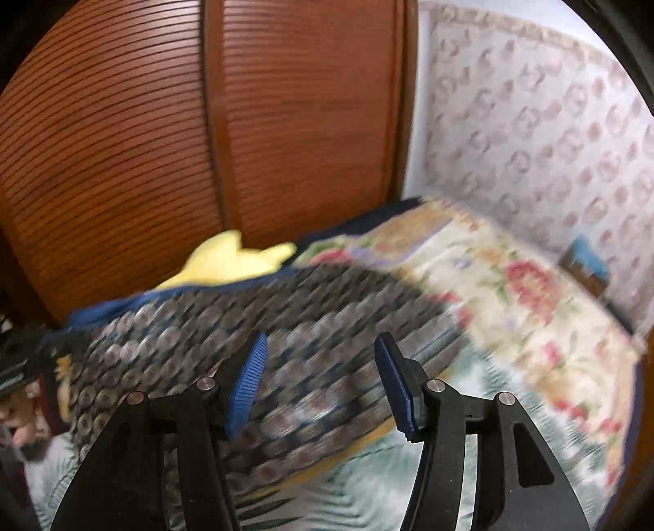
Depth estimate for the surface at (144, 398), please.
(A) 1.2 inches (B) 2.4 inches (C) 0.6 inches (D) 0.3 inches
B

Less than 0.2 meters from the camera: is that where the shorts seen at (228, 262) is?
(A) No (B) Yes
A

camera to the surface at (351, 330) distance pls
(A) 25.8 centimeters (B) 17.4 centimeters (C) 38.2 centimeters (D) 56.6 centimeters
B

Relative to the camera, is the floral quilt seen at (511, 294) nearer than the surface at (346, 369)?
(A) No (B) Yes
A

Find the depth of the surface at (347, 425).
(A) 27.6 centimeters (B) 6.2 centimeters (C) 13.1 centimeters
C

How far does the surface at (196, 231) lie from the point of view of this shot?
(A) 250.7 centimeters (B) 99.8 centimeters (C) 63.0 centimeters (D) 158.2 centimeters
C

